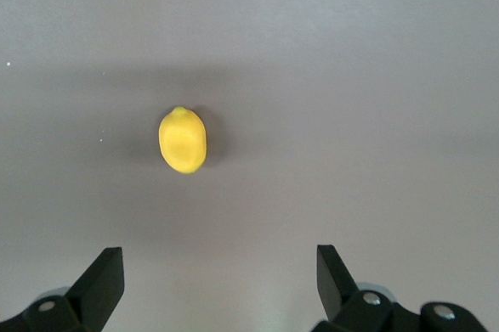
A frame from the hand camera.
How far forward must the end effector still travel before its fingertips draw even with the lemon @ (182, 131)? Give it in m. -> Approximately 0.253 meters.
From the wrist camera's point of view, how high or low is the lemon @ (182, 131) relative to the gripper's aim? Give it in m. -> Up 0.032 meters.
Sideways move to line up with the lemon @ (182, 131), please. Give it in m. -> Left 0.061 meters.
